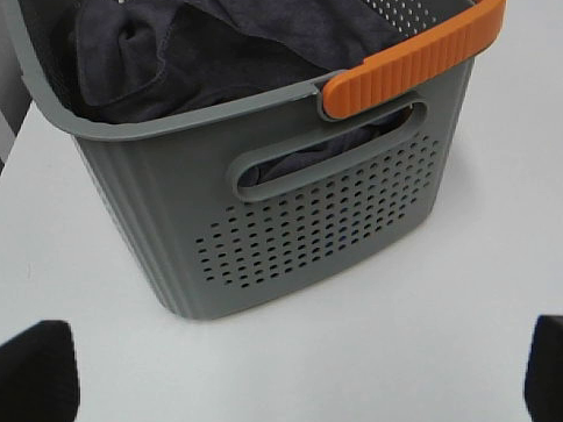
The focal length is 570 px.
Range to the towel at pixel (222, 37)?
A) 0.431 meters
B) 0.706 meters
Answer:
A
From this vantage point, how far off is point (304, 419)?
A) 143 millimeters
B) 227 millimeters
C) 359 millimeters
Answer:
C
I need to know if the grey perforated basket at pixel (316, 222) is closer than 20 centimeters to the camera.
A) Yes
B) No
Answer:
B
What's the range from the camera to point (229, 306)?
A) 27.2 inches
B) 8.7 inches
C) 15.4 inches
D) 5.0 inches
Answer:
C
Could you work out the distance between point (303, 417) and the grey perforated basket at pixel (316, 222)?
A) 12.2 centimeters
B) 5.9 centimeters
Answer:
A
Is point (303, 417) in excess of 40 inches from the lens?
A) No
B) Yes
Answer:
A
